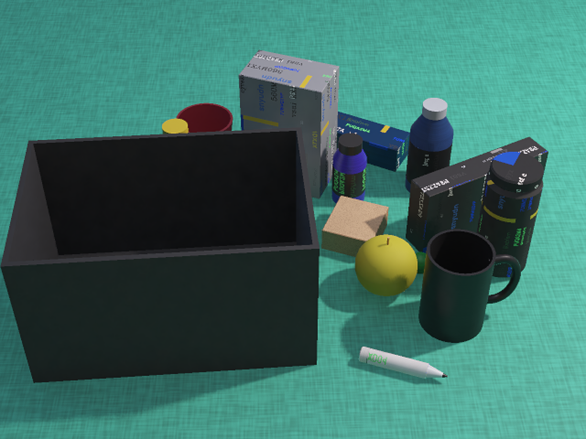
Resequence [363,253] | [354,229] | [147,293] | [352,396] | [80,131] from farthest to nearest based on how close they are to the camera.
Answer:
[80,131], [354,229], [363,253], [352,396], [147,293]

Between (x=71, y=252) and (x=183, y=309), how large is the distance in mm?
258

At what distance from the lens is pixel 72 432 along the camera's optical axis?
3.102ft

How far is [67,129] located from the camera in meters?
1.340

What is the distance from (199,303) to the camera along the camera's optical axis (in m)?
0.935

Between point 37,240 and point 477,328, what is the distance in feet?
1.606

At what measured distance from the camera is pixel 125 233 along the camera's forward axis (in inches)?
44.24

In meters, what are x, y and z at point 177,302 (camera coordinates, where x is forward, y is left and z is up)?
(0.931, 0.114, -0.082)

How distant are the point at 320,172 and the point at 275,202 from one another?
10.6 centimetres

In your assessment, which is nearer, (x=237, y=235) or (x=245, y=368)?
(x=245, y=368)

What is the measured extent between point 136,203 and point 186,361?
0.688ft

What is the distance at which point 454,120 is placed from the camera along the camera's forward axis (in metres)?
1.355

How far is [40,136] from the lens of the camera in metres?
1.327

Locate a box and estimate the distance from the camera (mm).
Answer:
(352,225), 1135 mm

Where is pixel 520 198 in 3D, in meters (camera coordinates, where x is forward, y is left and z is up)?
(1.024, -0.247, 0.022)

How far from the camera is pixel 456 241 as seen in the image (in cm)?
102.9

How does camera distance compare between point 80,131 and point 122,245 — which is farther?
point 80,131

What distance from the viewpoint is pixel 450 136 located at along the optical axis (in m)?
1.170
